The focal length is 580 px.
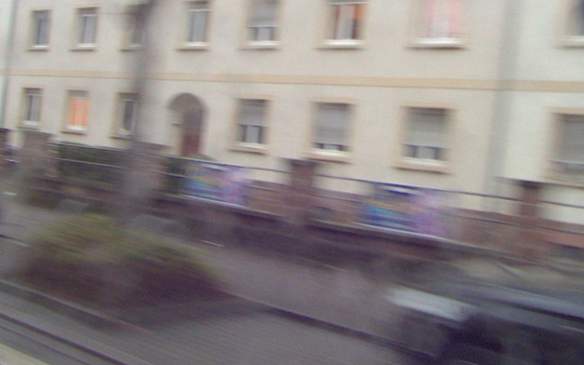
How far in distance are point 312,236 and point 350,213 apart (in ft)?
20.9

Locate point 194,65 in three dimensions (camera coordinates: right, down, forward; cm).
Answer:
(-314, -363, 1877)

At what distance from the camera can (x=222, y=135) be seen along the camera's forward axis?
18075 millimetres

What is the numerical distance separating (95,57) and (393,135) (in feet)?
39.6

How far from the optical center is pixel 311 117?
1644cm

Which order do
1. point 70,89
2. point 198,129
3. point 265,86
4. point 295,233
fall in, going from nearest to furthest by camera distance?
point 295,233 < point 265,86 < point 198,129 < point 70,89

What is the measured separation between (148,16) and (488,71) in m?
10.1

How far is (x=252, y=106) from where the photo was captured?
17.7m

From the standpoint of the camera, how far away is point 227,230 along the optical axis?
33.5ft

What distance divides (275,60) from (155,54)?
1121cm

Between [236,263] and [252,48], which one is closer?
[236,263]

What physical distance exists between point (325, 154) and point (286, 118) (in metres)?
1.58

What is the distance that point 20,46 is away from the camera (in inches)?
932

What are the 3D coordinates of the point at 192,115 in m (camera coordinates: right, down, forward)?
(-3.40, -2.20, 19.85)

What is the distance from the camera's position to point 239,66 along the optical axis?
58.5 ft

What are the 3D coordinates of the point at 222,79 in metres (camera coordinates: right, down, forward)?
(-2.16, -3.09, 18.15)

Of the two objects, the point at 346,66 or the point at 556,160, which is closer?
the point at 556,160

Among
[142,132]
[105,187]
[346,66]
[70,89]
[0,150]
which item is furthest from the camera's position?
[70,89]

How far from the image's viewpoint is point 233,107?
17897mm

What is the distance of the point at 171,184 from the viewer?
1370 centimetres

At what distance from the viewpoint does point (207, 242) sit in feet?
34.2

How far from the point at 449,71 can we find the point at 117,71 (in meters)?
11.9

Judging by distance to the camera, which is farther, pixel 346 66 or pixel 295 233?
pixel 346 66
